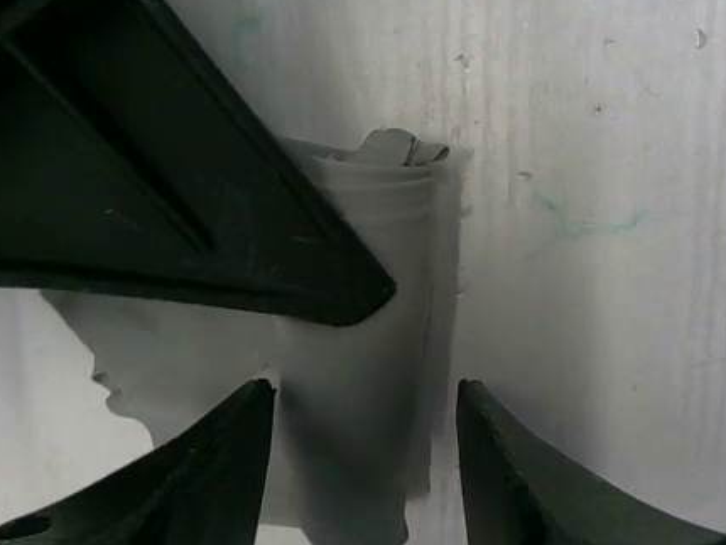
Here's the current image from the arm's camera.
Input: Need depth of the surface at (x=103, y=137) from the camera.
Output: 117 millimeters.
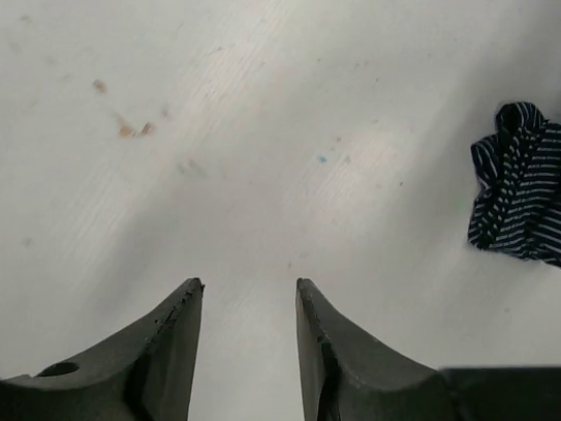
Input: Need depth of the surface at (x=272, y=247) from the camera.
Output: 281 millimeters.
